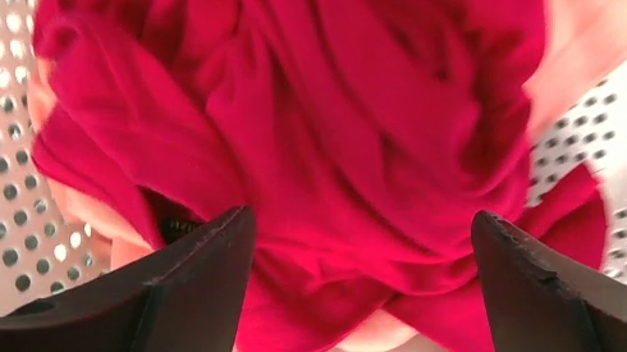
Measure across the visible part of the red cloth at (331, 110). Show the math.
True size: about 16.6 cm
Endpoints: (53, 110), (529, 110)
Size in the image = 529 - 53 = 476 px
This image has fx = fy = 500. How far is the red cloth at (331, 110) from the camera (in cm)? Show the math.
Depth = focal length * true size / size in the image = 500 * 16.6 / 476 = 17.4 cm
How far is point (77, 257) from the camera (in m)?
0.22
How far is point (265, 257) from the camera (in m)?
0.19
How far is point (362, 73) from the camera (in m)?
0.16
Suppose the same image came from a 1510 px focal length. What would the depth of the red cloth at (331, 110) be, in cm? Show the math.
Depth = focal length * true size / size in the image = 1510 * 16.6 / 476 = 52.7 cm
